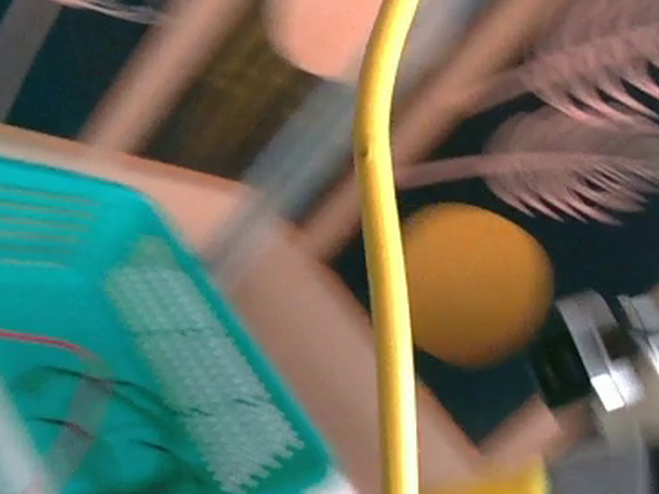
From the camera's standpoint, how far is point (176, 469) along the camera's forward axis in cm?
60.3

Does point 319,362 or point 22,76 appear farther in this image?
point 319,362

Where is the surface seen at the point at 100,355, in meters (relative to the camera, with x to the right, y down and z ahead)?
(-0.207, 0.099, 0.653)

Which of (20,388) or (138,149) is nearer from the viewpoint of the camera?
(20,388)

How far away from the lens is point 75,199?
65.7cm

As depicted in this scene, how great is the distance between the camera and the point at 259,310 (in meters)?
0.938

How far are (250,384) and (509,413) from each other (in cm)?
30.5

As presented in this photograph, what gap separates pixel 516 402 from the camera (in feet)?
2.495

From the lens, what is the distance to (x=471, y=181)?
31.76 inches

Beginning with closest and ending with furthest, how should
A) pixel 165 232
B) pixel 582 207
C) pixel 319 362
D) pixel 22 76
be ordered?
pixel 22 76, pixel 165 232, pixel 582 207, pixel 319 362

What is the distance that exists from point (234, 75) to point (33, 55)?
212mm

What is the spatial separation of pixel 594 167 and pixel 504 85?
0.137 meters

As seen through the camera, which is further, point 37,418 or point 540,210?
point 540,210

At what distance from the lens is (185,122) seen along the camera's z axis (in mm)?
758

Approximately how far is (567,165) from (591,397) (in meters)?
0.518

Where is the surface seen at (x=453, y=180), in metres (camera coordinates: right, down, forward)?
(0.142, -0.075, 0.818)

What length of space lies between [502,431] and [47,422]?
1.522 feet

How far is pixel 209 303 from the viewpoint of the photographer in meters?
0.658

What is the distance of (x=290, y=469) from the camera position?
1.930 ft

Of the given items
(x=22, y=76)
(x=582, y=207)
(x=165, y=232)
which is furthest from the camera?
(x=582, y=207)

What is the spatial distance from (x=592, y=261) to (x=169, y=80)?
1.512 feet

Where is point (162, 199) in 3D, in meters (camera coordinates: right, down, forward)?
(-0.189, -0.052, 0.829)

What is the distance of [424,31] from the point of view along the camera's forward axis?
83.1cm
